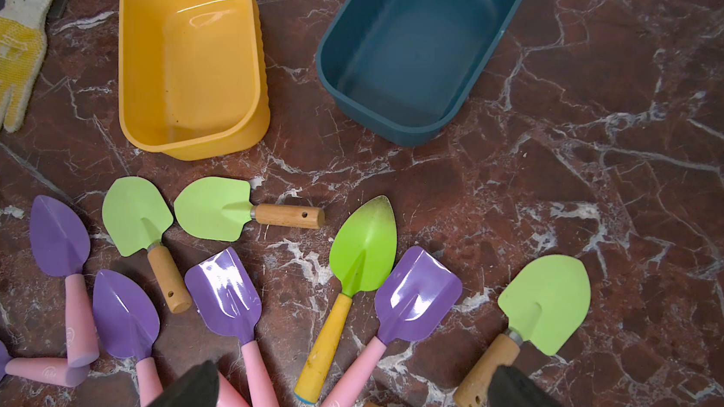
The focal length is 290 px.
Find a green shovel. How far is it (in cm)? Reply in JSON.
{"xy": [544, 300], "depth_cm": 31.1}
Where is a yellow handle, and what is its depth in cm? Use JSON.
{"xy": [319, 361], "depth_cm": 29.2}
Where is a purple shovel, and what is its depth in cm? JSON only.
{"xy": [420, 291], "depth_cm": 31.3}
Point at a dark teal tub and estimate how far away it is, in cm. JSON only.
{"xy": [417, 29], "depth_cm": 38.3}
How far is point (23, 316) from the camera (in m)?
0.364
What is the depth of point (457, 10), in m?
0.383
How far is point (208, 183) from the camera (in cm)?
36.8
